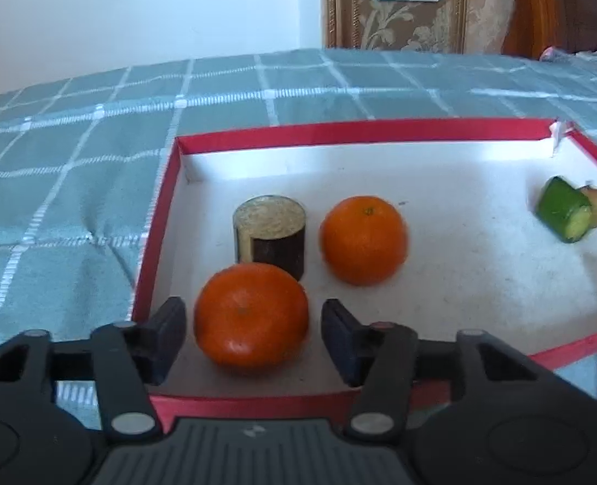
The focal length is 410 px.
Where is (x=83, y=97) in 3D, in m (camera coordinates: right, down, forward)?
(-0.257, -0.172, 0.420)

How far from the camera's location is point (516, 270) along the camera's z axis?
0.207m

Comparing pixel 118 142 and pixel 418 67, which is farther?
pixel 418 67

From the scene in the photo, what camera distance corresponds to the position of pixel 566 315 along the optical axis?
0.595 feet

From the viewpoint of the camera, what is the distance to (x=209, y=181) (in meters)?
0.270

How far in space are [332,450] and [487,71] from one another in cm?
57.2

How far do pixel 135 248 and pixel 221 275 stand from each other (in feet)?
0.321

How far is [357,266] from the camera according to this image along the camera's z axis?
0.600 feet

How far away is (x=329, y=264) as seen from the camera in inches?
7.52

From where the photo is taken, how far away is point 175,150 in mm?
247

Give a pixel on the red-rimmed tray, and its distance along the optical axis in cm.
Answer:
[374,132], 27.2 cm

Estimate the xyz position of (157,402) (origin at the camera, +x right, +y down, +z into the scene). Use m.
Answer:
(-0.043, 0.052, 0.118)

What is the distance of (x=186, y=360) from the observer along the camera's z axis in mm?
163

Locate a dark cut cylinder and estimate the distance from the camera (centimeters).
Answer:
(270, 235), 17.6 centimeters

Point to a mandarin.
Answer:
(251, 317)

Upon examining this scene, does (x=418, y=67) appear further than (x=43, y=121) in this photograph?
Yes

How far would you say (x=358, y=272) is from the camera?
18.5cm

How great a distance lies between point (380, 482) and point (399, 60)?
54.8 centimetres

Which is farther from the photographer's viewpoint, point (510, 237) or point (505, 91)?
point (505, 91)

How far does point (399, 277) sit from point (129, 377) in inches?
6.09
